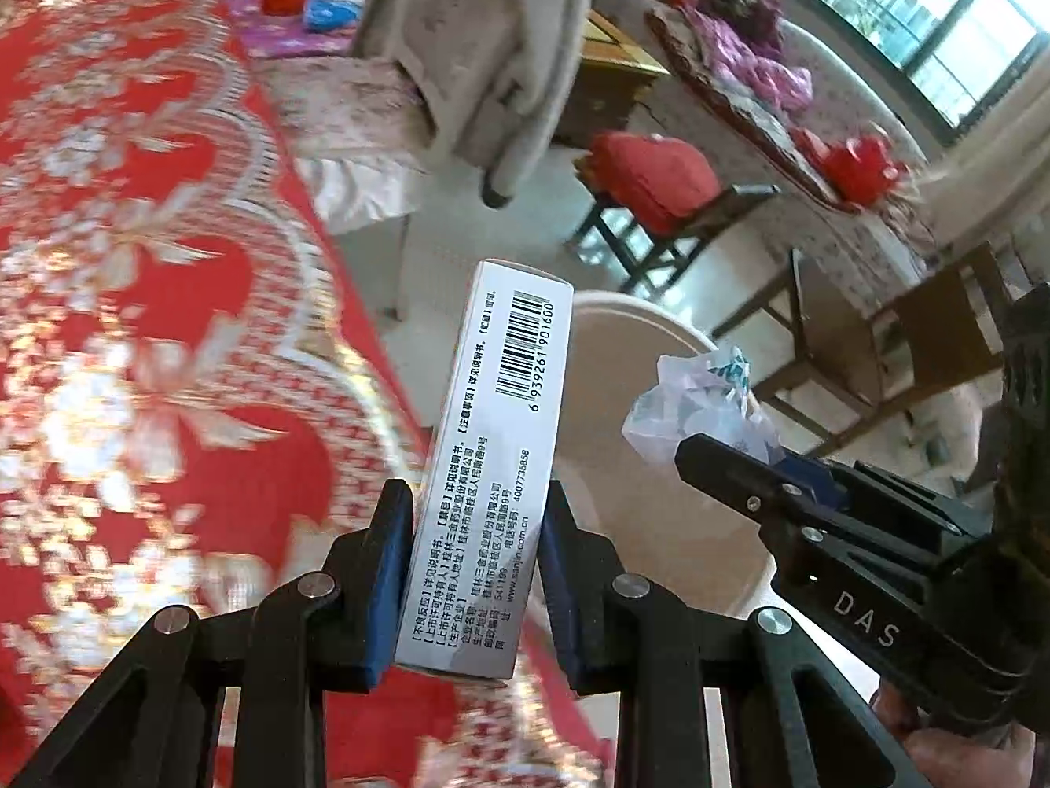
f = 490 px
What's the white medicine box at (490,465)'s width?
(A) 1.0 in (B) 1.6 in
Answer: A
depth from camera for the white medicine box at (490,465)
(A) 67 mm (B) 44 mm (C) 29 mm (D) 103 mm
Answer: D
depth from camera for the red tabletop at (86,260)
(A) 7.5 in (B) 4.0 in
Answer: A
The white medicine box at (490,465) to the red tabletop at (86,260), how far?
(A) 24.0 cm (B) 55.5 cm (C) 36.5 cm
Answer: A
